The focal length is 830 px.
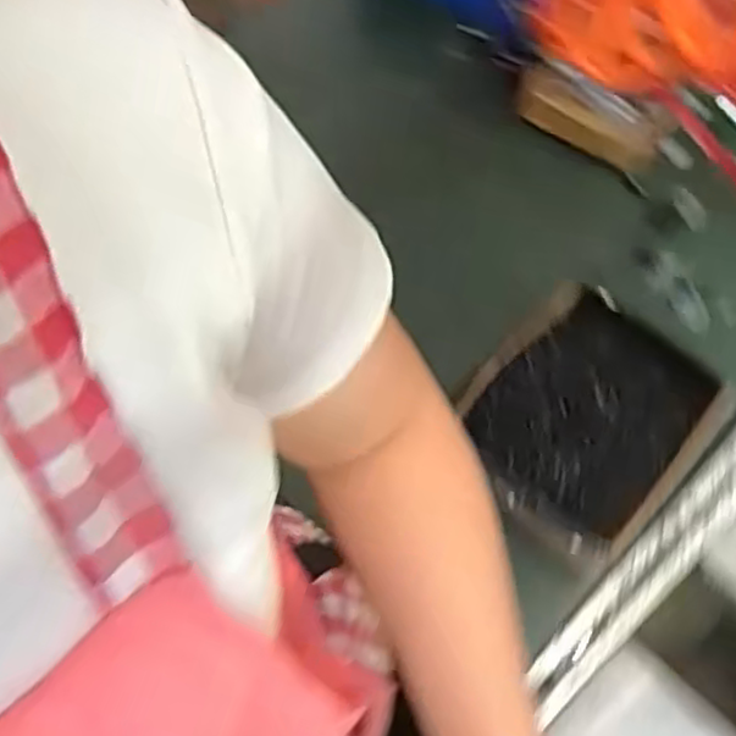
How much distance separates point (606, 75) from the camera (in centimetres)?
88.0

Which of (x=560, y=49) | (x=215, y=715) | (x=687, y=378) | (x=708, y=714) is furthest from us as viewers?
(x=560, y=49)

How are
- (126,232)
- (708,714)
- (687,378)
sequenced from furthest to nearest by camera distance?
(687,378) > (708,714) > (126,232)

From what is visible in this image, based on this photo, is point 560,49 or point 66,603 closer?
point 66,603

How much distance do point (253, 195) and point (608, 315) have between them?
22.42 inches

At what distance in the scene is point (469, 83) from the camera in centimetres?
93.3

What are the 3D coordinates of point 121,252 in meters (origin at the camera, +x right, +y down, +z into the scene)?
(-0.060, -0.028, 0.206)

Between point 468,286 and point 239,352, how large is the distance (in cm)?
63.2

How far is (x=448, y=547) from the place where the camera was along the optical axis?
0.395 metres

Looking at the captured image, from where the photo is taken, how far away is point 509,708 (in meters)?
0.379

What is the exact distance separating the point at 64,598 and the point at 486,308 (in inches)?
25.90

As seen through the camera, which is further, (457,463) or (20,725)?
(457,463)

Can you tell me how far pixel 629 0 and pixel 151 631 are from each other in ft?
2.733

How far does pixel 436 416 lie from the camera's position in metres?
0.406

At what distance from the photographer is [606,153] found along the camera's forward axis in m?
0.881

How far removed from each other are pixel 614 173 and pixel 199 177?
0.756 m

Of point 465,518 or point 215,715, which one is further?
point 465,518

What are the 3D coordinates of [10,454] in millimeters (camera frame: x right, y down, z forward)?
(-86, 21, 206)

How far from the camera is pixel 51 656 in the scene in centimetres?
23.6

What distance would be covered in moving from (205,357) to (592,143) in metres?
0.751

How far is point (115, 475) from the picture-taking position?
0.223 meters

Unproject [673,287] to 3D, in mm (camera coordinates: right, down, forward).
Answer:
(303, -80, 813)

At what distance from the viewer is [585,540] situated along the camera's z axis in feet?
2.137
